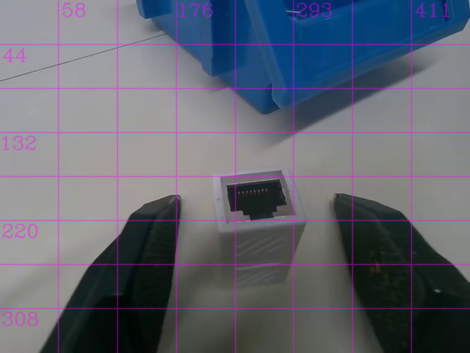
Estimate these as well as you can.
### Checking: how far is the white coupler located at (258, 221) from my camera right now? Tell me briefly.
Around 0.076 meters.

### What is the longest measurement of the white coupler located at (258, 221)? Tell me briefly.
It's 0.035 meters long.

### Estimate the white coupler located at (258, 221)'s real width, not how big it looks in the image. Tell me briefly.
The white coupler located at (258, 221): about 0.023 meters.

